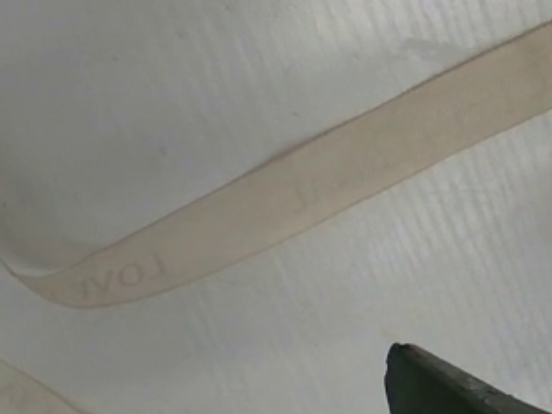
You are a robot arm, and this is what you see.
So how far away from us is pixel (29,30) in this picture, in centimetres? 21.5 cm
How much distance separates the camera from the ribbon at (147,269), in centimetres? 23.9 cm
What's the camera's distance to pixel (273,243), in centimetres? 23.8 cm
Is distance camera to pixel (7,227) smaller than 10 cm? No
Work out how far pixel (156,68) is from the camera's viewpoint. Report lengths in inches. 8.7 in
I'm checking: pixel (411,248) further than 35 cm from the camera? No
